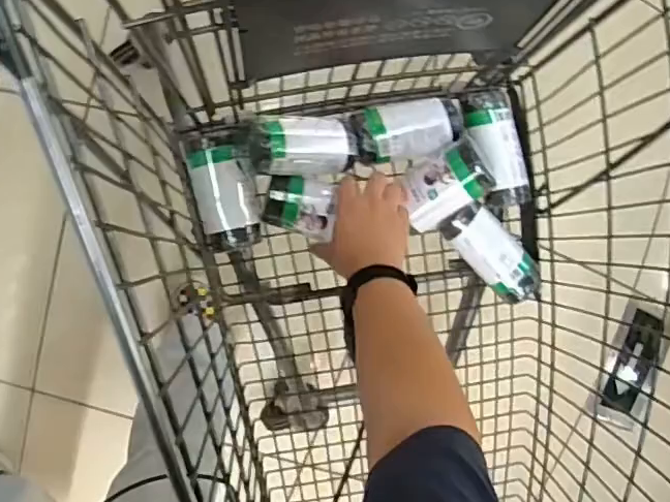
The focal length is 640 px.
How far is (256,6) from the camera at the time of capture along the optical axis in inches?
20.59

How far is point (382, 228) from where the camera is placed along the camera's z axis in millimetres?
665

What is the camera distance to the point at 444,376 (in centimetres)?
45.7

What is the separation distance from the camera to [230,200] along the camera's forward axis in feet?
2.439

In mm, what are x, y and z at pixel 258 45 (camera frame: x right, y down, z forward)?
(-57, -182, 542)

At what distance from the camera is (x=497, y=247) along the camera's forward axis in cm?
78.1

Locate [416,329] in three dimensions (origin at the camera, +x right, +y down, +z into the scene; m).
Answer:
(0.064, 0.058, 0.493)

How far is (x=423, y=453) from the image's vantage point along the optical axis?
1.258 ft

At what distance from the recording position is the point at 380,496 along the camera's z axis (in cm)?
38.1

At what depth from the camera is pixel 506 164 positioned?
76.6 cm

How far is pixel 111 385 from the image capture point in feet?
4.013
